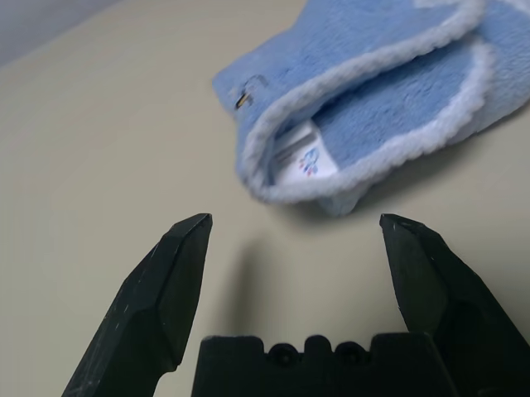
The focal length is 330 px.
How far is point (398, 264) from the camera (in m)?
0.107
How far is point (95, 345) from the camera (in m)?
0.069
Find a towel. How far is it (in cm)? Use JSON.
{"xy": [373, 84], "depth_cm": 13.8}
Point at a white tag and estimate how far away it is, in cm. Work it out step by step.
Location: (302, 159)
Endpoints: (272, 171), (324, 145)
Size in pixels = √((324 - 272)² + (171 - 145)²) = 58 px
True size ≈ 2.4 cm
Depth = focal length · true size / size in pixels = 330 · 2.4 / 58 = 13.7 cm
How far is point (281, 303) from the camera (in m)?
0.149
